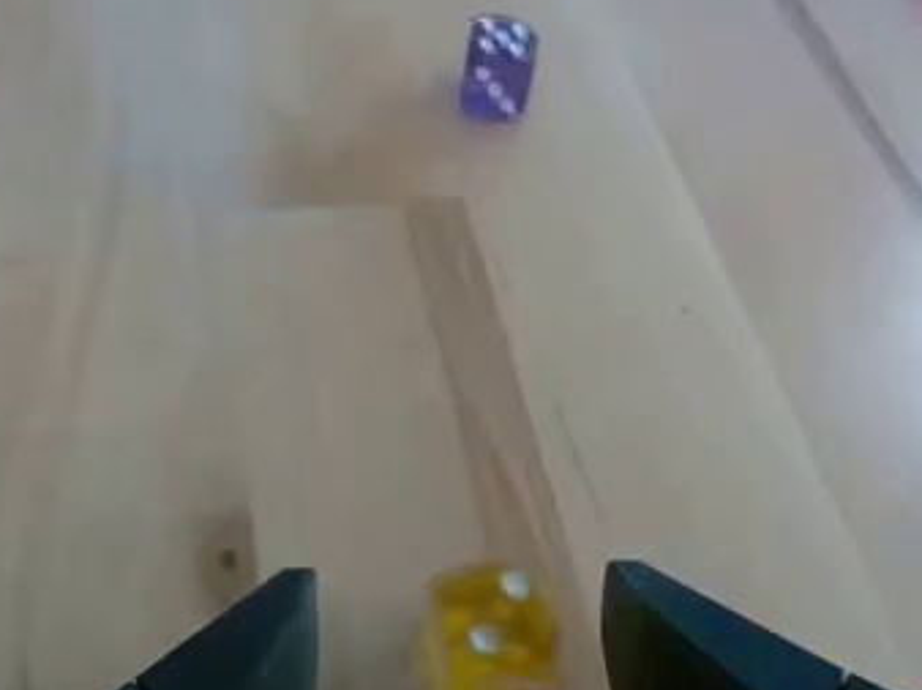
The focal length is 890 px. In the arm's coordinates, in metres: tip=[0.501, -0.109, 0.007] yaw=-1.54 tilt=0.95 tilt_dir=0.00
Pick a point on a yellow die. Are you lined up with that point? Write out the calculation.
Yellow die: pixel (486, 642)
Spot straight below the gripper: (473, 632)
Gap right in the picture: about 0.001 m
Gap up in the picture: about -0.001 m
Picture right, in the arm's axes = (cos(yaw), sin(yaw)) = (cos(-1.54), sin(-1.54)) = (0.031, -1.000)
Picture up, in the arm's axes = (-sin(yaw), cos(yaw)) = (1.000, 0.031)
Move = gap right * picture right + gap up * picture up = 0.001 * (0.031, -1.000) + (-0.001) * (1.000, 0.031) = (-0.001, -0.001) m
Target = tip + move = (0.501, -0.109) + (-0.001, -0.001) = (0.500, -0.110) m
Length of the move = sqrt((-0.001)^2 + (-0.001)^2) = 0.001 m
Lined up (within 0.02 m)? 0.001 < 0.02, so yes
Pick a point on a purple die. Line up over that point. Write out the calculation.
Purple die: pixel (500, 64)
Spot straight below the gripper: (473, 632)
Gap right in the picture: about 0.010 m
Gap up in the picture: about 0.114 m
Picture right, in the arm's axes = (cos(yaw), sin(yaw)) = (cos(-1.54), sin(-1.54)) = (0.031, -1.000)
Picture up, in the arm's axes = (-sin(yaw), cos(yaw)) = (1.000, 0.031)
Move = gap right * picture right + gap up * picture up = 0.010 * (0.031, -1.000) + 0.114 * (1.000, 0.031) = (0.114, -0.006) m
Target = tip + move = (0.501, -0.109) + (0.114, -0.006) = (0.615, -0.115) m
Length of the move = sqrt(0.114^2 + (-0.006)^2) = 0.114 m
Lined up before moving (within 0.02 m)? 0.114 >= 0.02, so no
